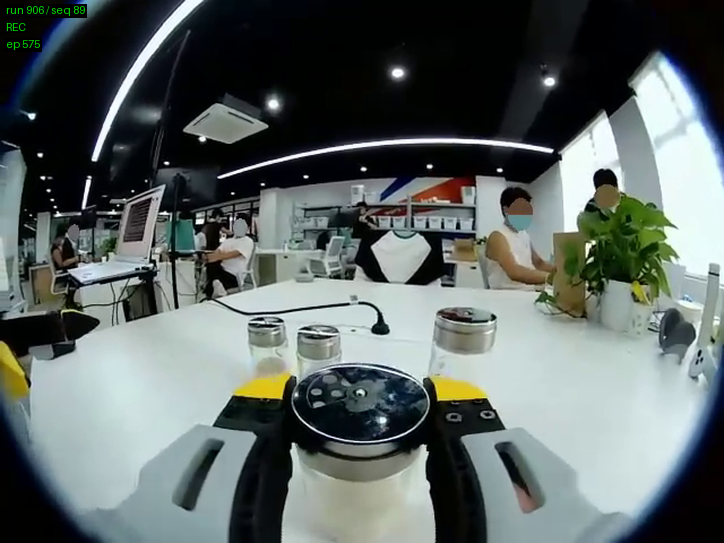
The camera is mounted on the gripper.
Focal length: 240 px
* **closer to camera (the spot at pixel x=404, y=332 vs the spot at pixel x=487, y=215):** The spot at pixel x=404, y=332.
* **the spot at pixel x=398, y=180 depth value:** 509cm.
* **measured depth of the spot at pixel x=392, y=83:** 212cm.
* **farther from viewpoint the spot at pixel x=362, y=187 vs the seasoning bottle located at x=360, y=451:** The spot at pixel x=362, y=187.
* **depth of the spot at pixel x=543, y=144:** 259cm.
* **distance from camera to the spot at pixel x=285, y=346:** 25cm.
